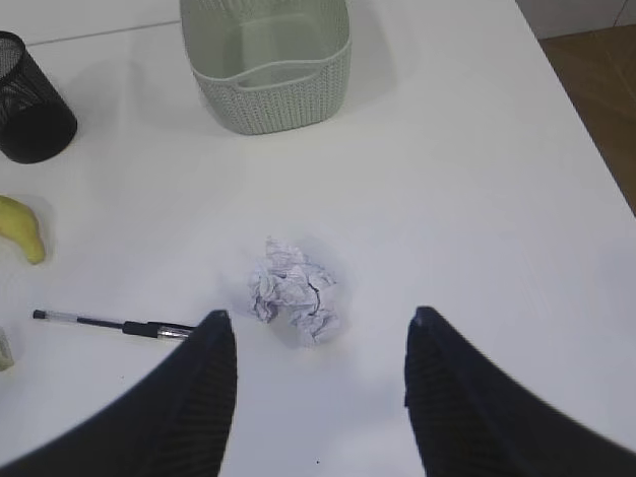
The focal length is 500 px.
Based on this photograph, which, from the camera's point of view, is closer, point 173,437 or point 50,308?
point 173,437

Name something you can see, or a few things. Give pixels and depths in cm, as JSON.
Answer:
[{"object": "waste paper", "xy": [292, 288], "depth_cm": 37.9}]

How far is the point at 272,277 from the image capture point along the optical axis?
0.388 metres

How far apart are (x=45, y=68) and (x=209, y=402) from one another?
62.0cm

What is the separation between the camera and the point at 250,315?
41.6 centimetres

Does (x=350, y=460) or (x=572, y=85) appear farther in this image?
(x=572, y=85)

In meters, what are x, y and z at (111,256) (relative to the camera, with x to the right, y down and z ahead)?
(-0.186, 0.016, 0.455)

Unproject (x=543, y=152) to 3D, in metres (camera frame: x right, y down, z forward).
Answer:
(0.210, -0.080, 0.465)

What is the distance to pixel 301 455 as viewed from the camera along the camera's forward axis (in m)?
0.362

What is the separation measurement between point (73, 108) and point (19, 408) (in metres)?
0.318

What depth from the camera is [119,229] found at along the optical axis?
0.468m

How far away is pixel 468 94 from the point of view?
1.665 ft

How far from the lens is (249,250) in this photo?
445 mm

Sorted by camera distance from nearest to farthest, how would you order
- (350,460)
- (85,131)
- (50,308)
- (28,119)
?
(350,460) → (50,308) → (28,119) → (85,131)

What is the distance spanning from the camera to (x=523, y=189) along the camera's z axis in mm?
448

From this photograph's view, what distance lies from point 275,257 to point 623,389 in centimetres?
27.4

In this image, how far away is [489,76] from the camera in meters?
0.516

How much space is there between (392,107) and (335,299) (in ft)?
0.717
